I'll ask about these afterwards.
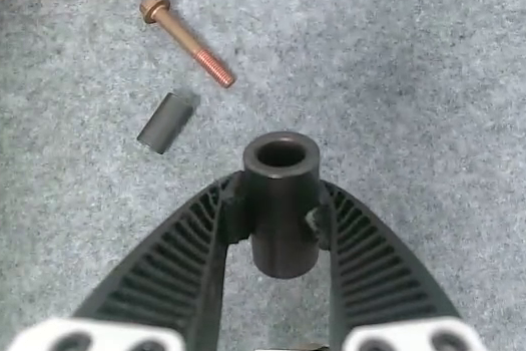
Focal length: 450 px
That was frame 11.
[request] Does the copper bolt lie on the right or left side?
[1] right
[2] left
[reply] [2] left
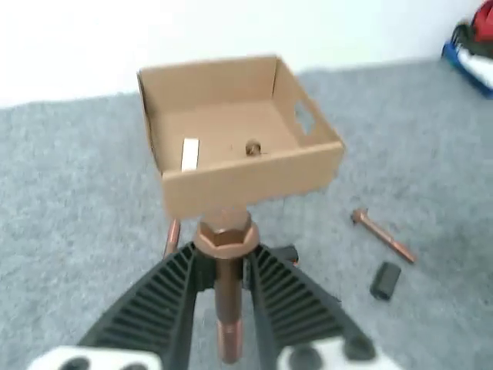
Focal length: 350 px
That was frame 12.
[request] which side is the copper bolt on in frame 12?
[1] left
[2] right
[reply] [2] right
